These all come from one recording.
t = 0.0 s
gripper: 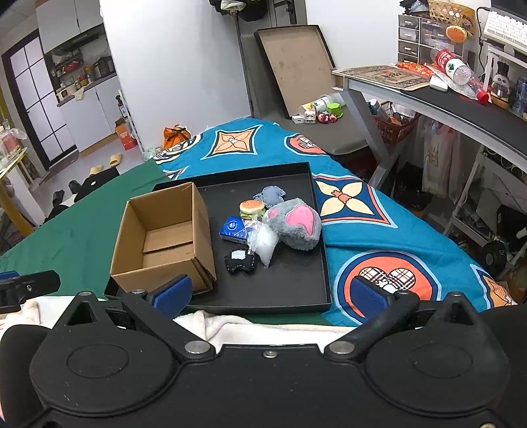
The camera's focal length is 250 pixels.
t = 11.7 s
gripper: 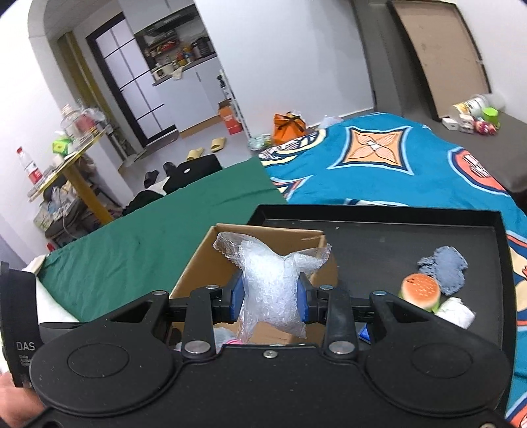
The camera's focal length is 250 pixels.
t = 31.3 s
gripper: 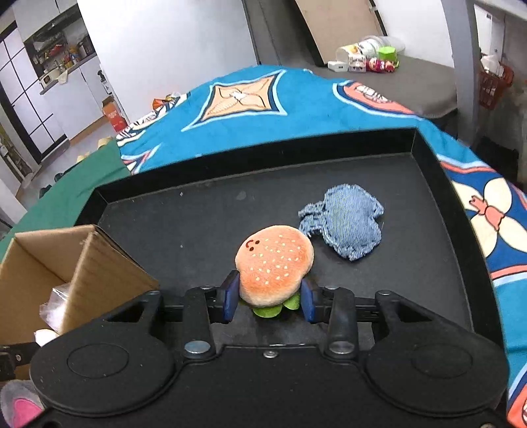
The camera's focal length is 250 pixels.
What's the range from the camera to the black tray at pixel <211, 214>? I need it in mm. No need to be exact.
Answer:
roughly 236 millimeters
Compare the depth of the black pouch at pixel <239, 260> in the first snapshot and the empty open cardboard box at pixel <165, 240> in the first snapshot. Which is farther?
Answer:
the empty open cardboard box
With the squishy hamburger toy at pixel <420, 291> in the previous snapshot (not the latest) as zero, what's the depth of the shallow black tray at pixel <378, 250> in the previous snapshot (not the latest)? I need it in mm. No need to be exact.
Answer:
roughly 96 millimeters
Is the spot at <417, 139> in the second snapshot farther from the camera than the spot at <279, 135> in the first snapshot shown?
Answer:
nope
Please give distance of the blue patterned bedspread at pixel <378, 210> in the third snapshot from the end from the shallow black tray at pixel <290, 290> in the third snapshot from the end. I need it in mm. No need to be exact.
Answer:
roughly 244 millimeters
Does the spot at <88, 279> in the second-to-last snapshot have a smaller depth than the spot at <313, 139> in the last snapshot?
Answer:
nope
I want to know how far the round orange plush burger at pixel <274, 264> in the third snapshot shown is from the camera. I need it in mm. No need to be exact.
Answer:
roughly 128 millimeters
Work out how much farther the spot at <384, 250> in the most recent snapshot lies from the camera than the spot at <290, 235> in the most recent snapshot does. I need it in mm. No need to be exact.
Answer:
roughly 36 millimeters
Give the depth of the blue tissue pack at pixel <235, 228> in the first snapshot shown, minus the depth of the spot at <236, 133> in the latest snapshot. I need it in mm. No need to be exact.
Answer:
122 millimeters
